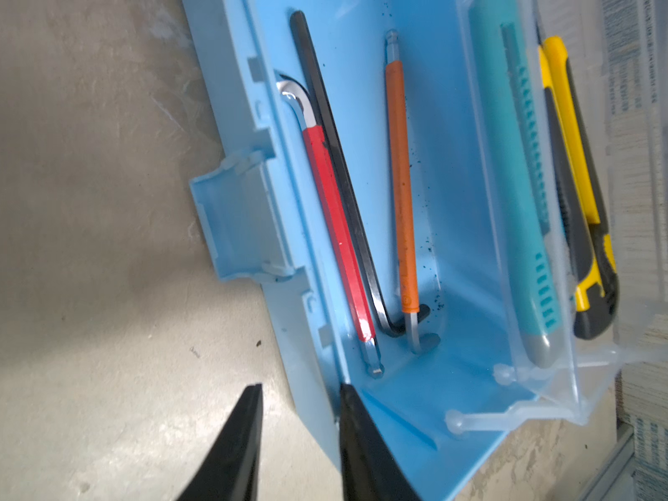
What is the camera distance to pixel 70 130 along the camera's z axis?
104mm

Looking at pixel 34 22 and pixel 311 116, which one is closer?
pixel 34 22

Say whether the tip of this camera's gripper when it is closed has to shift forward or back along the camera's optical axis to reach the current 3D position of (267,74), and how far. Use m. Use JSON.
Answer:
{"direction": "back", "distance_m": 0.017}

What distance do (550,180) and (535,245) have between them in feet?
0.088

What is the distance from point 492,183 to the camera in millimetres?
133

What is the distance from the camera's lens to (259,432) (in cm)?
8.7

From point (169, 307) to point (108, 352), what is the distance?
30 millimetres

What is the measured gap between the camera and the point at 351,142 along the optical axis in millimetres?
182

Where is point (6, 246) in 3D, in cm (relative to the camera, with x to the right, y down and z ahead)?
(-12.8, -0.1, 9.4)

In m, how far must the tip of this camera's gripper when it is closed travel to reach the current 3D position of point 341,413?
0.015

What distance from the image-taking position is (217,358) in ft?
0.465

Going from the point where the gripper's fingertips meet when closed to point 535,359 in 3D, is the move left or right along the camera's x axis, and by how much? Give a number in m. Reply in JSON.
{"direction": "right", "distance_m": 0.105}

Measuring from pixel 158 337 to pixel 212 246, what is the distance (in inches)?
1.89

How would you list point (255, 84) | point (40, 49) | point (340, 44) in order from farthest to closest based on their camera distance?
point (340, 44)
point (40, 49)
point (255, 84)

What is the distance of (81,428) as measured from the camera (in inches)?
4.35

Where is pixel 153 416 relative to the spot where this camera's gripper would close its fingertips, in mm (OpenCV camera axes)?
(-73, 26, 31)

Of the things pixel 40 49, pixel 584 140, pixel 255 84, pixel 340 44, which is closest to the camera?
pixel 255 84

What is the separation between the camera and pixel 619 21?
1.440ft

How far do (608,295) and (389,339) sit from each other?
116mm

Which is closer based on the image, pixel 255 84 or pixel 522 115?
pixel 255 84

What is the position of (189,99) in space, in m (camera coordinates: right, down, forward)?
(-0.071, -0.070, 0.129)

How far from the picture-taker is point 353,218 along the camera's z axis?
0.587 ft

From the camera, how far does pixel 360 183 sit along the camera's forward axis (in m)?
0.188

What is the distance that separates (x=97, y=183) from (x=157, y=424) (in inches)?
4.26

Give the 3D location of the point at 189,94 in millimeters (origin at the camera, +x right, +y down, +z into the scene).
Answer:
(-71, -72, 129)

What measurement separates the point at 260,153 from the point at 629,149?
0.589 metres

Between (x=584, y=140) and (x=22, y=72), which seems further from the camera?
(x=584, y=140)
